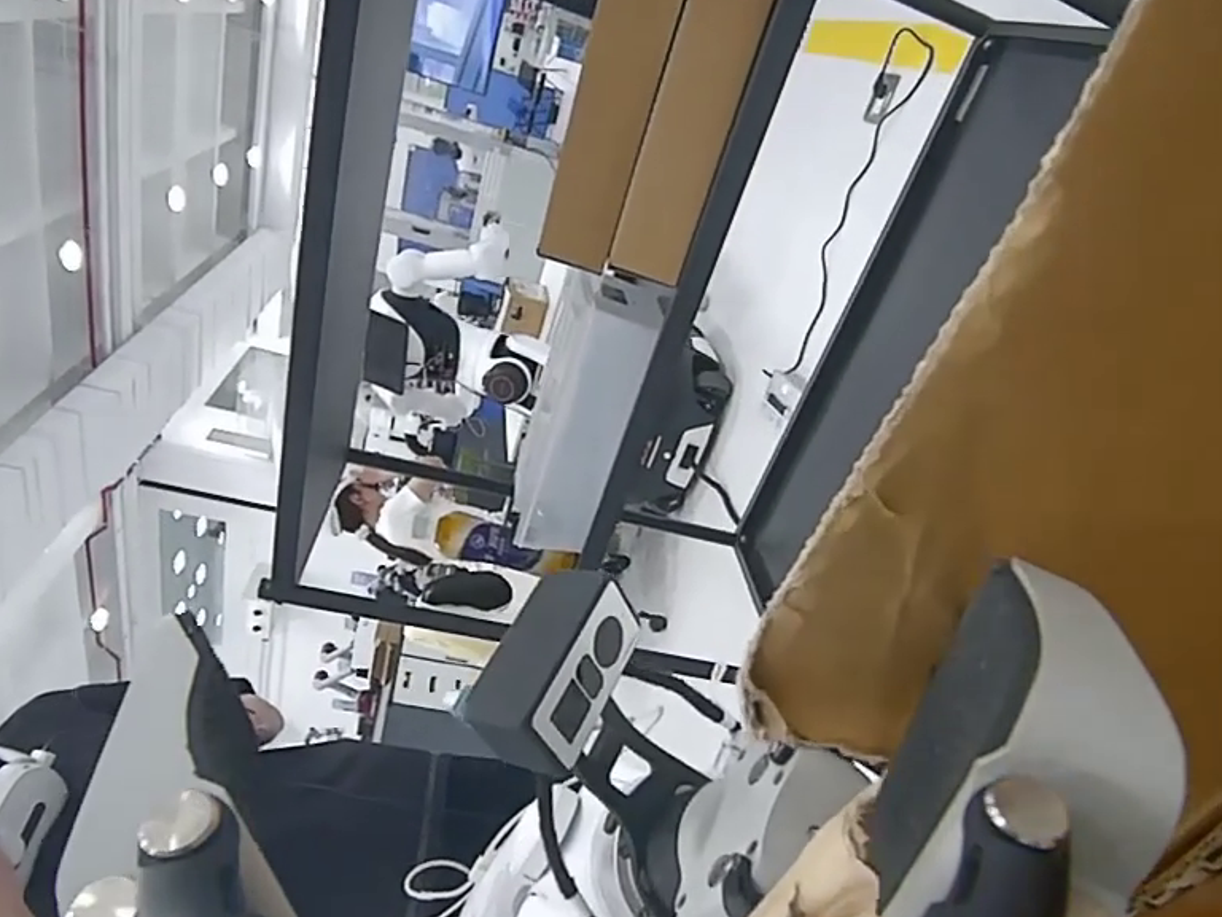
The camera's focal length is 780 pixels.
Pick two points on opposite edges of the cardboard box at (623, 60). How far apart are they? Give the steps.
Real span ≈ 6.4 cm
Endpoints: (586, 49), (662, 72)
Span in pixels = √((662 - 586)² + (72 - 49)²) = 79 px
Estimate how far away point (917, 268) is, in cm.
92.6
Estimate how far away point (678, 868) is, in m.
0.268
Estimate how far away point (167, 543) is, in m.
4.363
